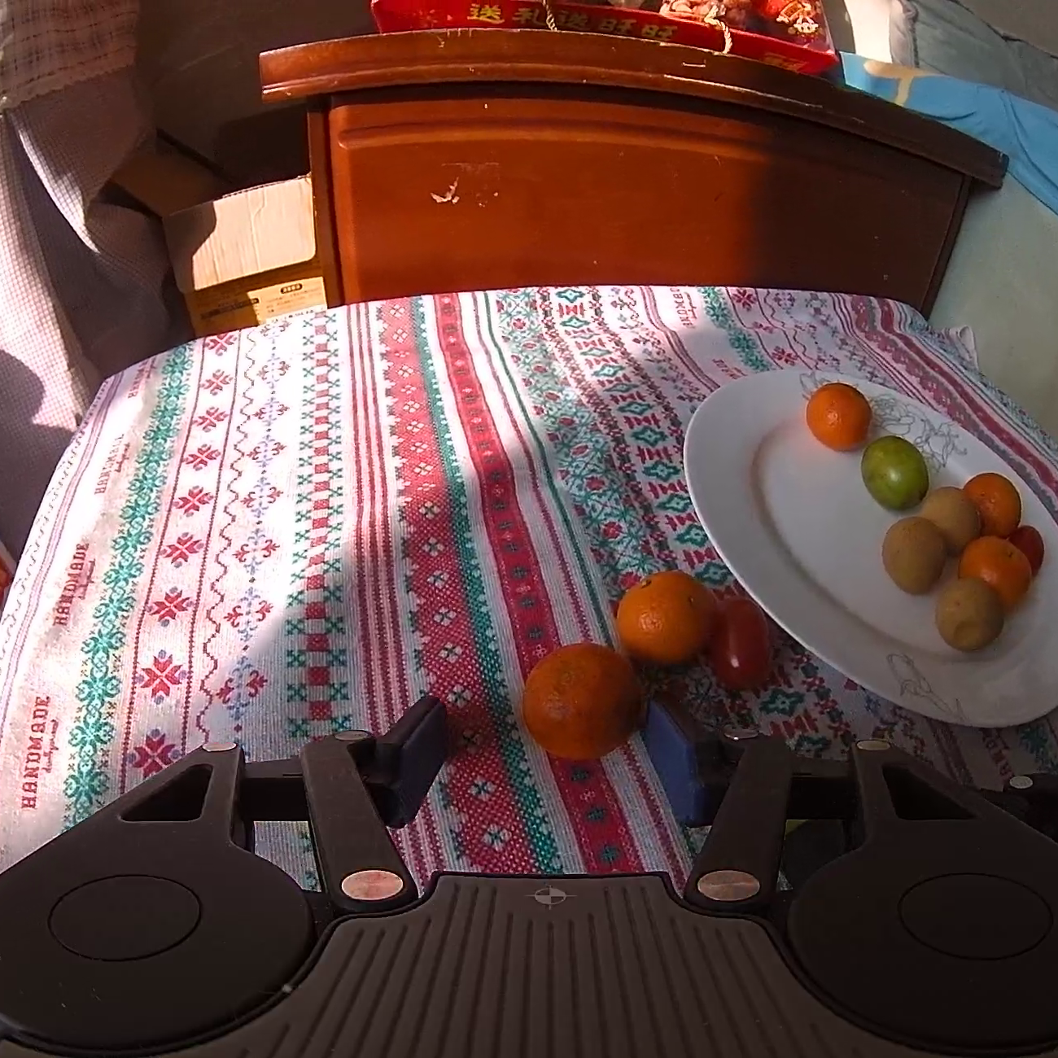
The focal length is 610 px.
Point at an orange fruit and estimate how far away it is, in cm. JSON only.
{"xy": [584, 699], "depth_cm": 15.3}
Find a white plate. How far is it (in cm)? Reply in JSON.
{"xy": [788, 512], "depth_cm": 23.1}
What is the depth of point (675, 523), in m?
0.229
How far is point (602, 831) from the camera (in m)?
0.150
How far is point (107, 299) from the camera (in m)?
0.339
